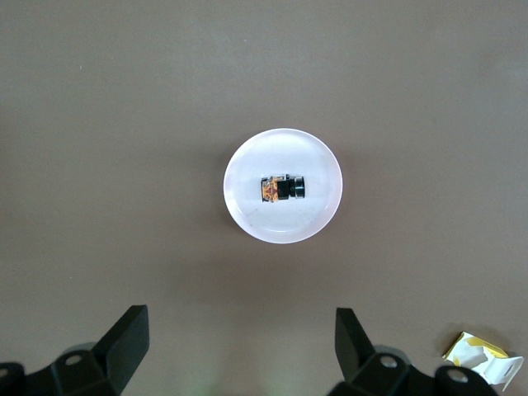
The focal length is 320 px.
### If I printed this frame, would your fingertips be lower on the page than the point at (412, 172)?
Yes.

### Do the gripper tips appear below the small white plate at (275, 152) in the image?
Yes.

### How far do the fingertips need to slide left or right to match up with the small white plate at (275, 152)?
Roughly 2.9 cm right.

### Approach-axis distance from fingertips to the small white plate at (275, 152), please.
About 34.5 cm, forward only.

